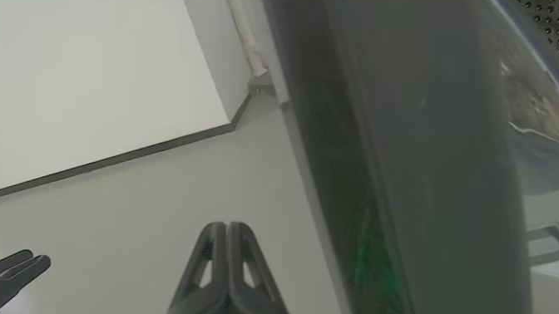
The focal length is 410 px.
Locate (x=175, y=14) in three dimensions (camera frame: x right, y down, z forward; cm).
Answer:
(-42.2, -56.7, 164.3)

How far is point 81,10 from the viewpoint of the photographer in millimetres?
1651

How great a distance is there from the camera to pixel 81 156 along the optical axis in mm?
1954

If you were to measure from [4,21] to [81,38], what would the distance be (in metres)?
0.369

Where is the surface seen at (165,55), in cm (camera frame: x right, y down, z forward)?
(-48.7, -42.9, 171.3)

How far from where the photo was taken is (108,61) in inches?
68.39

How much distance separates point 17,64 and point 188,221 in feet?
3.998

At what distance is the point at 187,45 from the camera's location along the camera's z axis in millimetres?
1690

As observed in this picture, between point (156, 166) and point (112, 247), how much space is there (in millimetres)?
704

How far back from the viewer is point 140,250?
1.187 metres

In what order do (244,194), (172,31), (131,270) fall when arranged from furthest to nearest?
(172,31), (244,194), (131,270)

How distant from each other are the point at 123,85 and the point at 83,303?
107.3cm

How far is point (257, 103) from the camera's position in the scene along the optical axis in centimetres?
230.5

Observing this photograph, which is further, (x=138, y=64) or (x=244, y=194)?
(x=138, y=64)

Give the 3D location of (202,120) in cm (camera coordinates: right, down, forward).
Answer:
(-35.2, -16.7, 182.5)

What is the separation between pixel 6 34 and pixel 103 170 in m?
0.788

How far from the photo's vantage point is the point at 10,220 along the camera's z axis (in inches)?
71.51

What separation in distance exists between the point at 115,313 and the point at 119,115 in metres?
1.145

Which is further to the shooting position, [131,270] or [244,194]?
[244,194]

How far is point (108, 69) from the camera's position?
5.742 ft

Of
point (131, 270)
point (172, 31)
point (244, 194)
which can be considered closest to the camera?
point (131, 270)

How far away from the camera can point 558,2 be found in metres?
0.655
